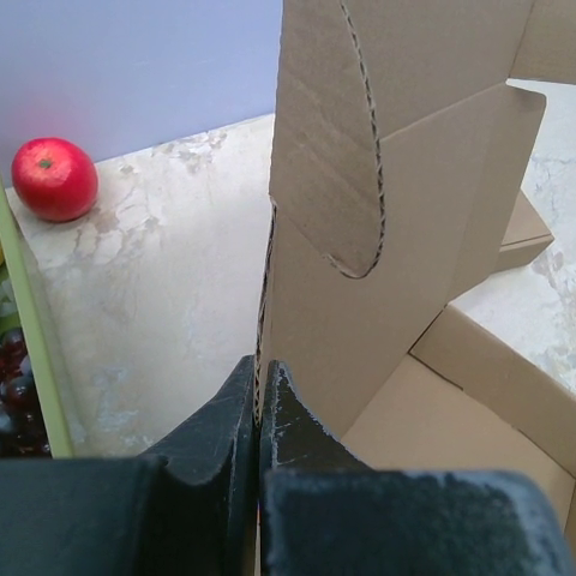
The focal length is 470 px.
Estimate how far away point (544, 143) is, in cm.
60.9
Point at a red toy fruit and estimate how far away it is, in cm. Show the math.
Pixel: (55, 180)
Opposite edges: (27, 206), (82, 151)
Size in the image = √((82 - 27)² + (206 - 151)²) = 78 px
Physical size ≈ 7.3 cm
Depth = focal length × physical size / size in the image = 470 × 7.3 / 78 = 44.0 cm
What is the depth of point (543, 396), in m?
0.372
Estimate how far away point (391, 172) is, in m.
0.210
